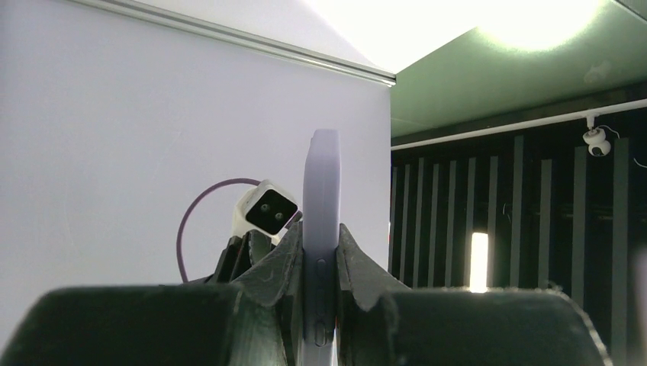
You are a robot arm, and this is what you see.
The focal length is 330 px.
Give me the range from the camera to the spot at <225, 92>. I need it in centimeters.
81.3 centimeters
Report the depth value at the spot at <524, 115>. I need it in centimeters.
172.6 centimeters
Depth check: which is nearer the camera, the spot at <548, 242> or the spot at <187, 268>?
The spot at <187, 268>
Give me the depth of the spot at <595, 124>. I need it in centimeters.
152.4 centimeters
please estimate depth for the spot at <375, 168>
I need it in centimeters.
100.7 centimeters
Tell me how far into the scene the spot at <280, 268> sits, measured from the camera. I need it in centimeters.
9.0 centimeters
